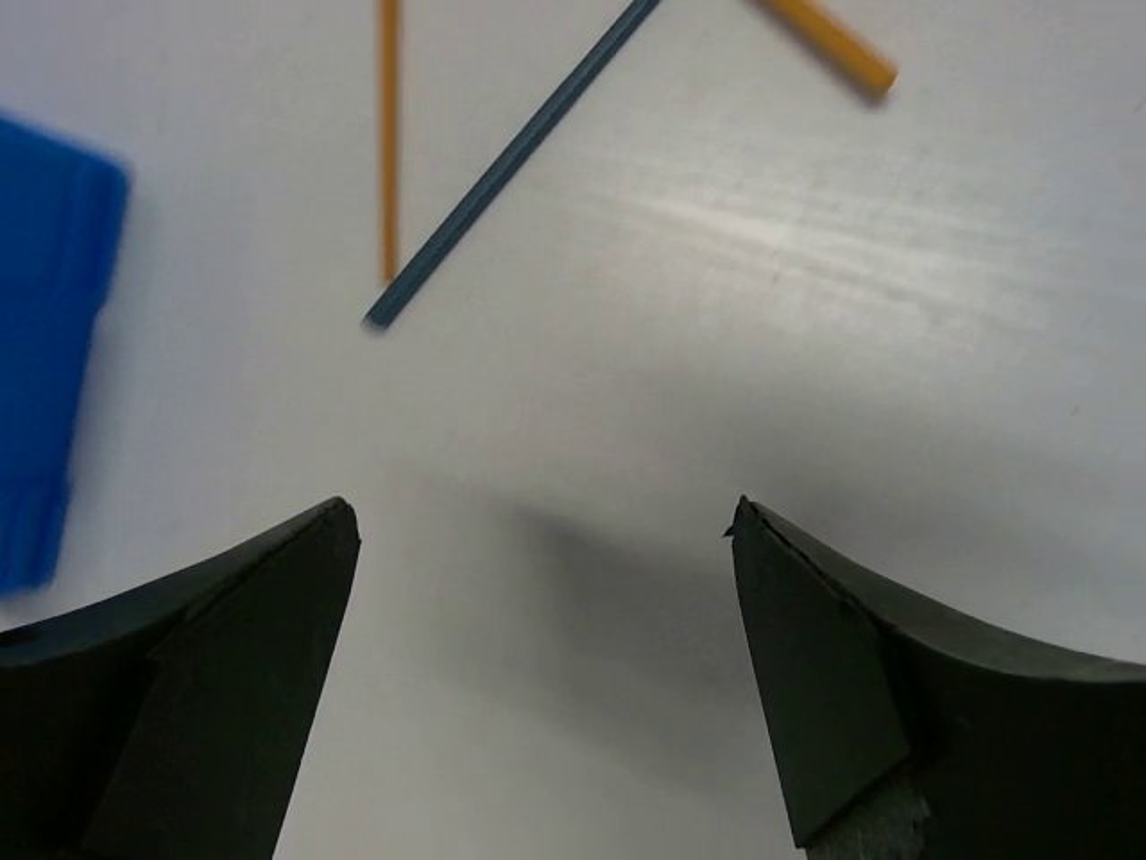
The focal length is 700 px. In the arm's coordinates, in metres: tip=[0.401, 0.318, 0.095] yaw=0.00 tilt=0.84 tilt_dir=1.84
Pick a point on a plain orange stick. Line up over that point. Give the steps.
Plain orange stick: pixel (872, 72)
Spot straight below the gripper: (626, 470)
Gap right in the picture: about 0.069 m
Gap up in the picture: about 0.113 m
Picture right, in the arm's axes = (cos(yaw), sin(yaw)) = (cos(0.00), sin(0.00)) = (1.000, 0.000)
Picture up, in the arm's axes = (-sin(yaw), cos(yaw)) = (0.000, 1.000)
Move = gap right * picture right + gap up * picture up = 0.069 * (1.000, 0.000) + 0.113 * (0.000, 1.000) = (0.069, 0.113) m
New position = tip + move = (0.401, 0.318) + (0.069, 0.113) = (0.470, 0.431) m
Length of the move = sqrt(0.069^2 + 0.113^2) = 0.132 m
Lined up to begin with (within 0.02 m)? 0.132 >= 0.02, so no
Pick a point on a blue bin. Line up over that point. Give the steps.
Blue bin: pixel (61, 192)
Spot straight below the gripper: (626, 470)
Gap right in the picture: about -0.201 m
Gap up in the picture: about 0.095 m
Picture right, in the arm's axes = (cos(yaw), sin(yaw)) = (cos(0.00), sin(0.00)) = (1.000, 0.000)
Picture up, in the arm's axes = (-sin(yaw), cos(yaw)) = (0.000, 1.000)
Move = gap right * picture right + gap up * picture up = -0.201 * (1.000, 0.000) + 0.095 * (0.000, 1.000) = (-0.201, 0.095) m
New position = tip + move = (0.401, 0.318) + (-0.201, 0.095) = (0.200, 0.413) m
Length of the move = sqrt((-0.201)^2 + 0.095^2) = 0.222 m
Lined up to begin with (within 0.02 m)? 0.222 >= 0.02, so no
